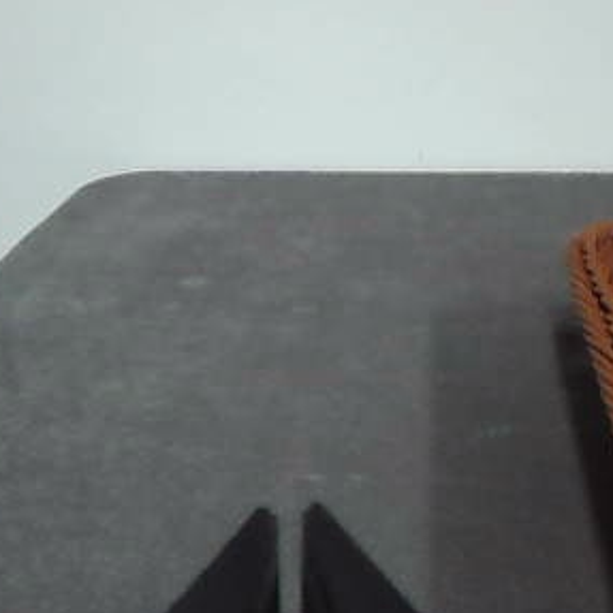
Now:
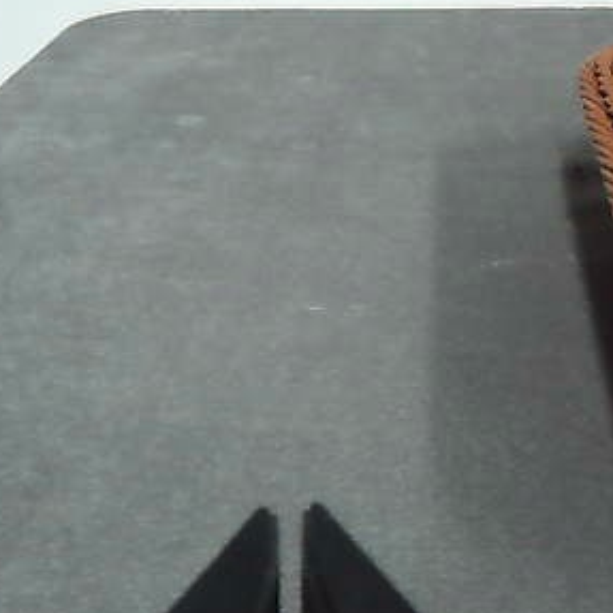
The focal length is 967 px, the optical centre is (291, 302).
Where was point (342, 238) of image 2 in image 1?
[342, 404]
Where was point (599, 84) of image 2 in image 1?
[585, 262]
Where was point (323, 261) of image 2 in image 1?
[323, 429]
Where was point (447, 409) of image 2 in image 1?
[446, 586]
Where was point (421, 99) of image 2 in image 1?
[418, 262]
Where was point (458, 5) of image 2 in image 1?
[451, 169]
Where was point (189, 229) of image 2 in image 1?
[193, 394]
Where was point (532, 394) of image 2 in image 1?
[530, 571]
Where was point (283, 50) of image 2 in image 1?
[285, 211]
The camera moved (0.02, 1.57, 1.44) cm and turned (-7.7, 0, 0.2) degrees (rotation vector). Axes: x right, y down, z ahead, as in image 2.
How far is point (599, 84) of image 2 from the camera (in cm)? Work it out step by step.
Match in image 1: (585, 262)
Lens distortion: small
Corrected for the turn = (585, 262) rotated by (7.7, 0, -0.2) degrees = (589, 129)
Shift in y = 129 - 84 = 45 px
Pixels from centre = 129 - 302 = -173 px
Depth = (focal length · move down - pixels from centre · move ahead) / shift = (967 · 1.57 - (-173) · 1.44) / 45 = (1518.19 - (-249.12)) / 45 = 1767.31 / 45 = 39.3 cm
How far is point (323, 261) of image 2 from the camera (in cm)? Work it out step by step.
Match in image 1: (323, 429)
Lens distortion: small
Corrected for the turn = (323, 429) rotated by (7.7, 0, -0.2) degrees = (323, 298)
Shift in y = 298 - 261 = 37 px
Pixels from centre = 298 - 302 = -4 px
Depth = (focal length · move down - pixels from centre · move ahead) / shift = (967 · 1.57 - (-4) · 1.44) / 37 = (1518.19 - (-5.76)) / 37 = 1523.95 / 37 = 41.2 cm
